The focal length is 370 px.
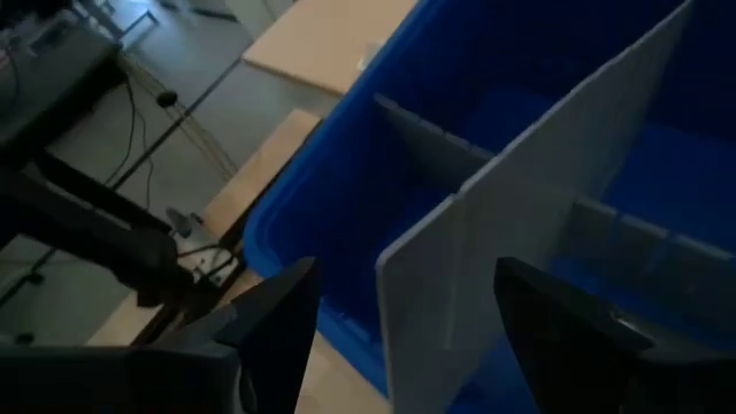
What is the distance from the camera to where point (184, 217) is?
2.267ft

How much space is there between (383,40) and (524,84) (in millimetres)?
367

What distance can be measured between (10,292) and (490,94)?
3.03 metres

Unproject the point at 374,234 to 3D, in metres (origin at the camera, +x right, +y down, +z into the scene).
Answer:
(0.004, 0.033, 0.477)

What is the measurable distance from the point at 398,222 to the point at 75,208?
15.44 inches

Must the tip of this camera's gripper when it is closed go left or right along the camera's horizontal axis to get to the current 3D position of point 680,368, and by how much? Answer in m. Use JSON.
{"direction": "right", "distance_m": 0.031}

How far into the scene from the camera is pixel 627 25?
0.36 metres

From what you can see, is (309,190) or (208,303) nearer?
(309,190)

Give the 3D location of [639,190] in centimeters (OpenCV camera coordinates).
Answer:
(29.9, -2.0, 40.8)

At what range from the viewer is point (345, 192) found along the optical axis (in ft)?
1.39

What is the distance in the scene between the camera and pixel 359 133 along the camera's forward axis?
15.93 inches

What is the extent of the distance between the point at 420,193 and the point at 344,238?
11.7 cm

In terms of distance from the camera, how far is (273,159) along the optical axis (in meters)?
0.72

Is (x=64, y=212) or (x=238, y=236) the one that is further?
(x=238, y=236)

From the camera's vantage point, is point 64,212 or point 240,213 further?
point 240,213

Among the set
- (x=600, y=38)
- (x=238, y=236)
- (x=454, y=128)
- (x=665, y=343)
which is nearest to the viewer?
(x=665, y=343)

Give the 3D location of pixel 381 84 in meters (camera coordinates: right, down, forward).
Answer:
(0.011, -0.134, 0.402)

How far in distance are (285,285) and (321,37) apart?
867 mm

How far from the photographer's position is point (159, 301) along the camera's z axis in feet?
1.79

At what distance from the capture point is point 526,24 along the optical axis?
16.40 inches

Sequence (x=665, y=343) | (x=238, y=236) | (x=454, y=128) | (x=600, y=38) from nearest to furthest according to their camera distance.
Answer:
1. (x=665, y=343)
2. (x=600, y=38)
3. (x=454, y=128)
4. (x=238, y=236)

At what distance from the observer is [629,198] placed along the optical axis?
1.340ft

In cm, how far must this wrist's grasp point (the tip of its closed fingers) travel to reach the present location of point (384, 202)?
36.2

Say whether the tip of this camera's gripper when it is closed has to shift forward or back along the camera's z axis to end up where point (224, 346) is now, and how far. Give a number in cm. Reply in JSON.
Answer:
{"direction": "back", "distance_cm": 5.1}

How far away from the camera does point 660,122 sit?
42.9 centimetres

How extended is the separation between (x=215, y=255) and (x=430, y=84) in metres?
0.45

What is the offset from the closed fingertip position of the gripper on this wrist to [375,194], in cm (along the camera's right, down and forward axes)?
(-0.5, -3.5, 34.6)
